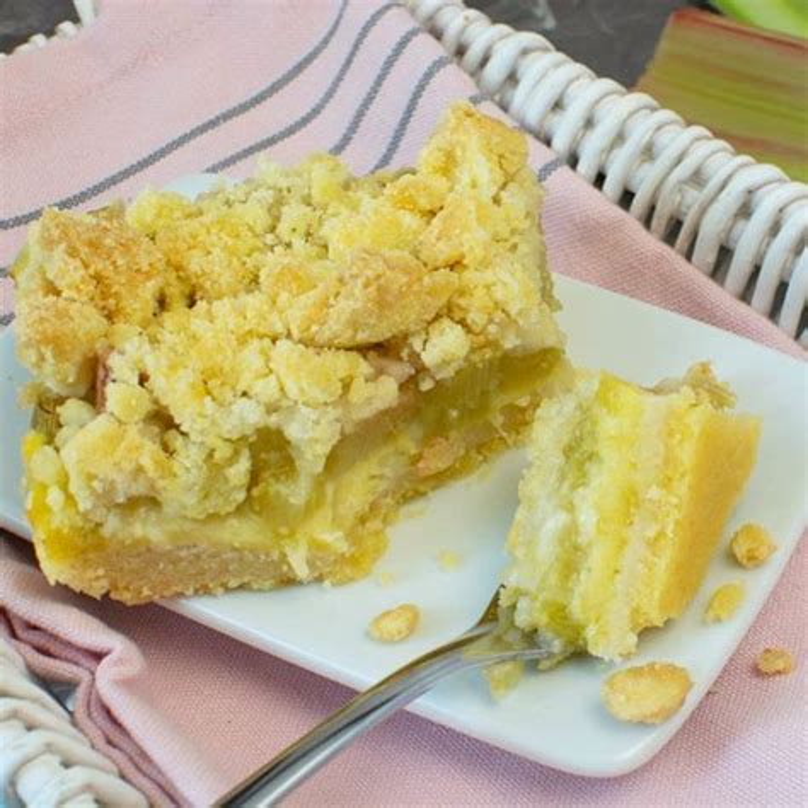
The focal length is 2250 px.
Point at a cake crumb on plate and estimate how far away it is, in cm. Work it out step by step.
Pixel: (646, 692)
Edge pixels: (602, 699), (691, 684)
Size in pixels = √((691 - 602)² + (699 - 684)²) = 90 px
Actual size ≈ 1.4 cm
Distance from the camera = focal length · actual size / size in pixels = 2250 · 1.4 / 90 = 35.0 cm
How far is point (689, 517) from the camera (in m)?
0.364
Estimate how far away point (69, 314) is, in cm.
37.3
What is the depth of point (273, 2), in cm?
51.2
